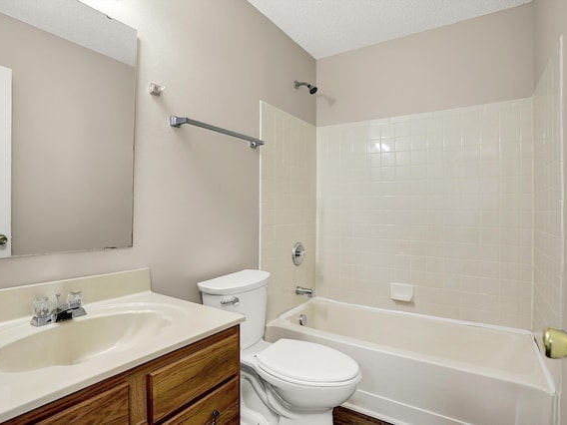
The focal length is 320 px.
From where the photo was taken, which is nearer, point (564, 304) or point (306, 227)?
point (564, 304)

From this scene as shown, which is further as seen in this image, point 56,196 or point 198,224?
point 198,224

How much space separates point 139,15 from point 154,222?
0.87m

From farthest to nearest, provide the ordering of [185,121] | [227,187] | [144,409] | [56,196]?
[227,187] > [185,121] > [56,196] > [144,409]

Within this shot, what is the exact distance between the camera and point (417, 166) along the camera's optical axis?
7.69 feet

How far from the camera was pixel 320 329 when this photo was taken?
8.18 ft

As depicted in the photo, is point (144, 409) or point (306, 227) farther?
point (306, 227)

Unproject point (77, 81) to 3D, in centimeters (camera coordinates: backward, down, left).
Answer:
(-114, -48, 75)

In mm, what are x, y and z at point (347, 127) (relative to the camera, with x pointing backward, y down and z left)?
(-2598, -689, -519)

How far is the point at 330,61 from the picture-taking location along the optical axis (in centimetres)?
267

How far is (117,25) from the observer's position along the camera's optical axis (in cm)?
125

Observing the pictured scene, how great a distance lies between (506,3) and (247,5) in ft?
5.23

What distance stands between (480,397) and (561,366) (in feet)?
1.26

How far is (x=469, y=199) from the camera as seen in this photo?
2185 millimetres

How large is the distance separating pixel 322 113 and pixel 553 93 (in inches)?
61.2

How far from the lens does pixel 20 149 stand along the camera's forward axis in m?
1.01

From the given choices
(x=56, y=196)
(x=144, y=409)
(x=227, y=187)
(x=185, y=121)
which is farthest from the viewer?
(x=227, y=187)

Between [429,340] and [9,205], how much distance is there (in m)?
2.40

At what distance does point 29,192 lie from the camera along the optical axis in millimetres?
1029

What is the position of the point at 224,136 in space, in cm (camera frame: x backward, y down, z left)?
(-176, -42, 33)

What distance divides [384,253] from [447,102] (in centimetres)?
116

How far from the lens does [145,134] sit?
53.3 inches

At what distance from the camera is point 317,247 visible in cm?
272
